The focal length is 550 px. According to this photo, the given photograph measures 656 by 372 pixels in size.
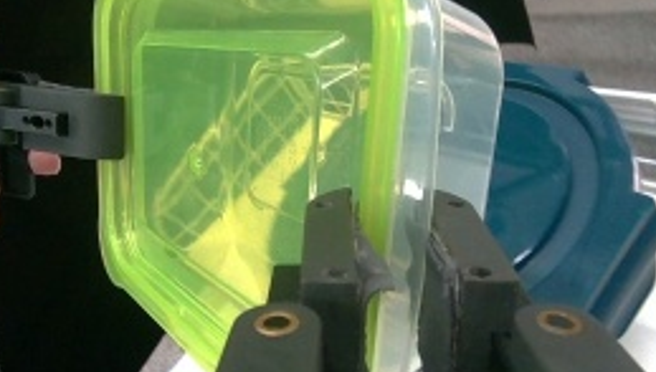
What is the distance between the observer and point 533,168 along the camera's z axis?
205 mm

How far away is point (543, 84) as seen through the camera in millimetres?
226

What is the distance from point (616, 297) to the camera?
0.170 m

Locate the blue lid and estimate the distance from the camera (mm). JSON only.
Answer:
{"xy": [563, 188], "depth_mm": 193}

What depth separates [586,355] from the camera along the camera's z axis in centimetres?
6.1

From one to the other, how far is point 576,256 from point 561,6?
1.837 meters

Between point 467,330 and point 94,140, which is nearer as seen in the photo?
point 467,330

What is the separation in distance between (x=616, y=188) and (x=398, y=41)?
0.134 m

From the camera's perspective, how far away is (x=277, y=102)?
0.550 ft

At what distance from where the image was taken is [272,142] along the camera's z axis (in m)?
0.172

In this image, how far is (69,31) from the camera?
1104 millimetres

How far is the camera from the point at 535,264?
0.181m

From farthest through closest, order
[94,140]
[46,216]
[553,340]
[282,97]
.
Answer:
[46,216] > [94,140] > [282,97] > [553,340]

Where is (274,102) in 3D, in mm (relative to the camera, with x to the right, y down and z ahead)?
(-16, -25, 168)

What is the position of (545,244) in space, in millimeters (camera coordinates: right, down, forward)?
(74, 20, 184)

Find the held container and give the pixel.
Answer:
(284, 140)

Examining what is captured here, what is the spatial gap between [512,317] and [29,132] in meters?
0.191

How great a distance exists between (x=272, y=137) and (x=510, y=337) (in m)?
0.114

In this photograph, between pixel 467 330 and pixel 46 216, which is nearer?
pixel 467 330
